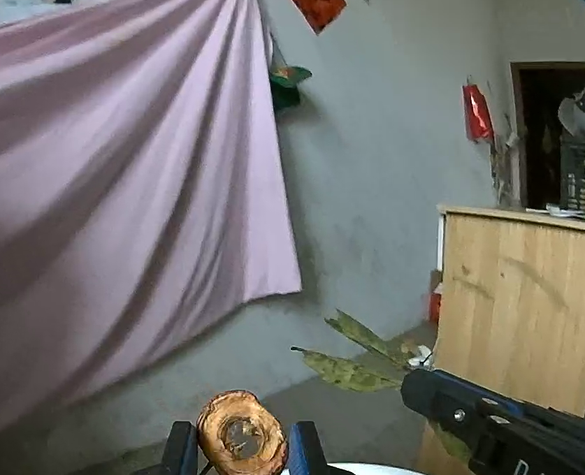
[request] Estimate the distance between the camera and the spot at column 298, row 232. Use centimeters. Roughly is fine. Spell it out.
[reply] one hundred fifty-four centimetres
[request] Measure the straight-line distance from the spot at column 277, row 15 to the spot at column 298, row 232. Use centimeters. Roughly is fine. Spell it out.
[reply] eighty-two centimetres
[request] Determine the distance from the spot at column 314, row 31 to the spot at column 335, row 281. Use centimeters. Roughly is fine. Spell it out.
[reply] one hundred one centimetres
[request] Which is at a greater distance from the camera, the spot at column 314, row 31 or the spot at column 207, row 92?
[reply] the spot at column 314, row 31
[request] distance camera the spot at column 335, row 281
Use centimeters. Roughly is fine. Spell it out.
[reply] one hundred seventy centimetres
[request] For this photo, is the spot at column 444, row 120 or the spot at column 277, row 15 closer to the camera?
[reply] the spot at column 277, row 15
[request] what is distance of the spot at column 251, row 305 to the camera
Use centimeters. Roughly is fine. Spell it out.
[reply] one hundred thirty-nine centimetres
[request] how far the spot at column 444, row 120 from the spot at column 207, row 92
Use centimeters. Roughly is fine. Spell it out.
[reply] one hundred seventy-four centimetres
